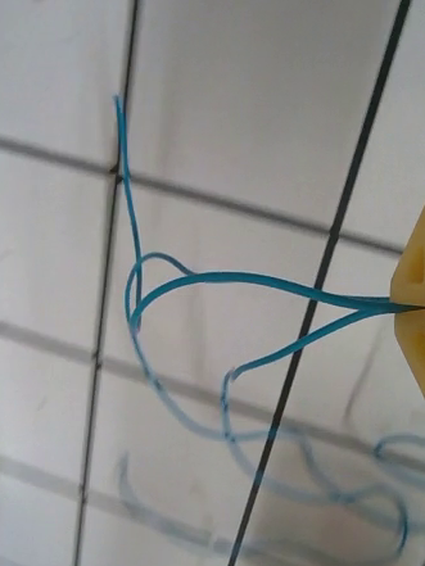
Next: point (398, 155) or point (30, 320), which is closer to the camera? Point (398, 155)
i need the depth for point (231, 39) ~7.9 in
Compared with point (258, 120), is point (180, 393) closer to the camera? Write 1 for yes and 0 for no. 0
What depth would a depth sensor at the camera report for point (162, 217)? ~9.2 in
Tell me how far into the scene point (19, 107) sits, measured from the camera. ~9.3 in
